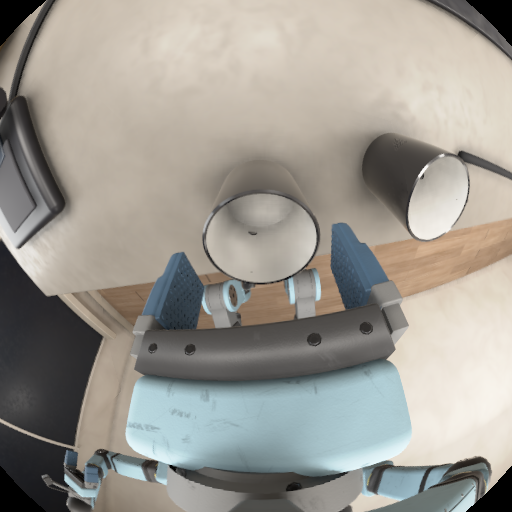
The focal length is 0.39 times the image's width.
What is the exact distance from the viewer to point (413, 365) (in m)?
1.133

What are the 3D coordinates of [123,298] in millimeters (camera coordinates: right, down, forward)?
(-1290, 414, 1615)

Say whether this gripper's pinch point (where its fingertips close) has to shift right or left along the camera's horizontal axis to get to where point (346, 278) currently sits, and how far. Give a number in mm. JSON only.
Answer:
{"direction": "right", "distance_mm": 45}

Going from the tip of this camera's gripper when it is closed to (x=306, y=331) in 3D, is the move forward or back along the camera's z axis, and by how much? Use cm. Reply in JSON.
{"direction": "back", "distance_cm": 7.1}

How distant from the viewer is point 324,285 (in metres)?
1.457

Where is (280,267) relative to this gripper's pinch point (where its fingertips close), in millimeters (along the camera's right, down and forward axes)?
(19, 8, 49)

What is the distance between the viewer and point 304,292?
70.0 centimetres

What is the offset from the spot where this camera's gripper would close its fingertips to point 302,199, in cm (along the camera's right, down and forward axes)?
(2.9, -4.1, -0.2)

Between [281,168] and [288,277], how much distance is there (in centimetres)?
10.2

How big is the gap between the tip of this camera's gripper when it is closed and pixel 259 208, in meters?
0.105

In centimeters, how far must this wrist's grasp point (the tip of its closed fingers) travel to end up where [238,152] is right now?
12.1

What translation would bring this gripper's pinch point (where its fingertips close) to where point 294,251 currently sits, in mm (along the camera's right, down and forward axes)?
(33, -7, 50)

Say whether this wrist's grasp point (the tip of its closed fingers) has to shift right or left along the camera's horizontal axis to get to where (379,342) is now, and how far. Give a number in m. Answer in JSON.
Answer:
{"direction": "right", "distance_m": 0.036}

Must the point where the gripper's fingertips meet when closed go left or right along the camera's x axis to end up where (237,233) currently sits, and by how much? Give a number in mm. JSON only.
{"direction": "left", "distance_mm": 23}

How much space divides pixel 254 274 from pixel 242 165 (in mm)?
105

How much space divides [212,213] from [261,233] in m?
0.105

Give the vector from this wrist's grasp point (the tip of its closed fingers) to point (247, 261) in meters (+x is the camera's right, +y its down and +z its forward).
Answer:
(-0.011, 0.003, 0.059)

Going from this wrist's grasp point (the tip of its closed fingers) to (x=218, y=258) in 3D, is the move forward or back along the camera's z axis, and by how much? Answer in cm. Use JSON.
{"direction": "forward", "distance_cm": 3.4}

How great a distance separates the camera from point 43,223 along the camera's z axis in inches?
7.38

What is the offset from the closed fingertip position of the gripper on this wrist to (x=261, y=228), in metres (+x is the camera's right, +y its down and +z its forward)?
(0.004, -0.035, 0.103)
